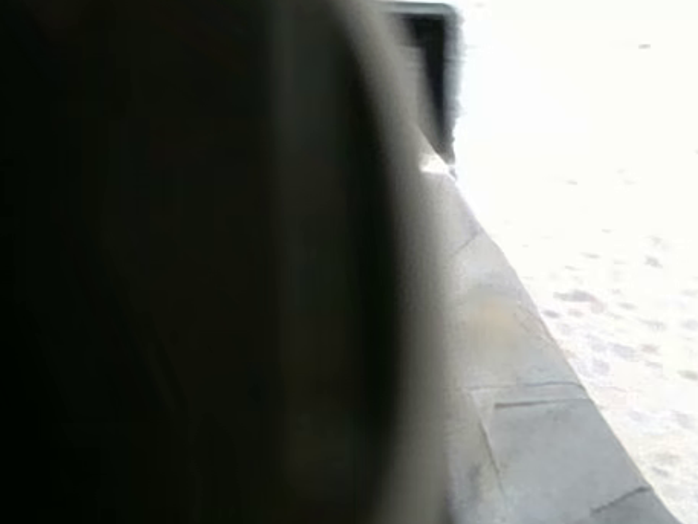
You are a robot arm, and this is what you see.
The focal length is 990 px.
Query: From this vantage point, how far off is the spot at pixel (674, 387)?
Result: That's 280 millimetres.
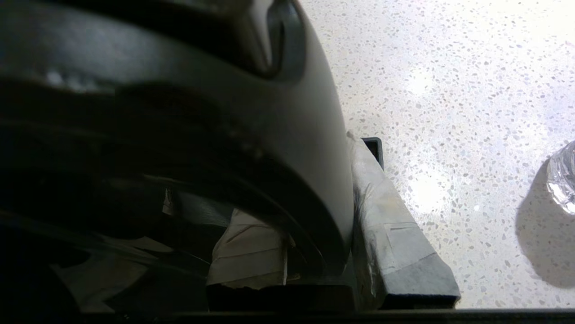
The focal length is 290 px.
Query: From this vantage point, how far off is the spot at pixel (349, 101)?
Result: That's 301 millimetres.
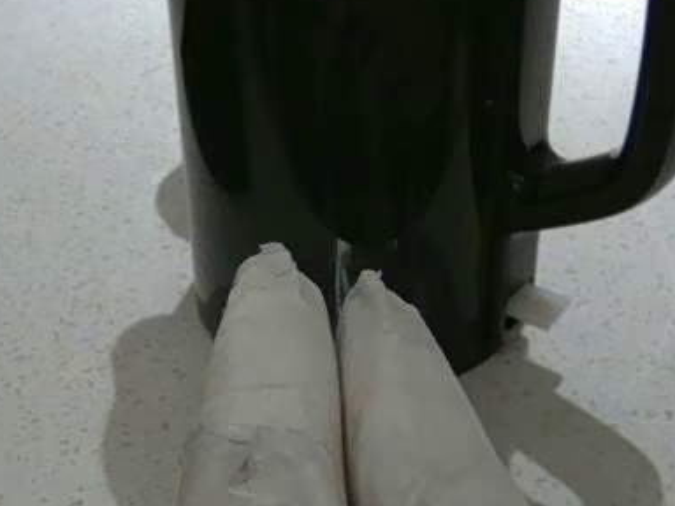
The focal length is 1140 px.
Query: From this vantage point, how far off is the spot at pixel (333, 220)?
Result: That's 352 millimetres.
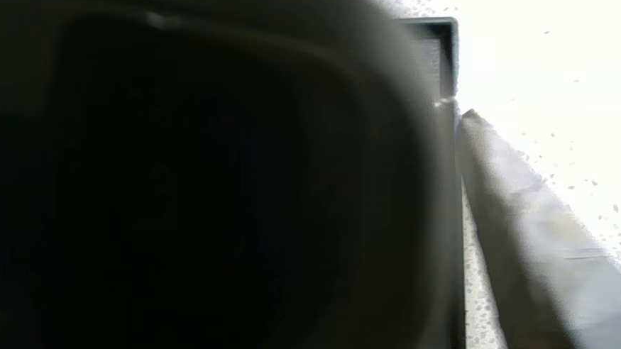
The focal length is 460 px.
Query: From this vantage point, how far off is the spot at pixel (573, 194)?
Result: That's 252 millimetres.
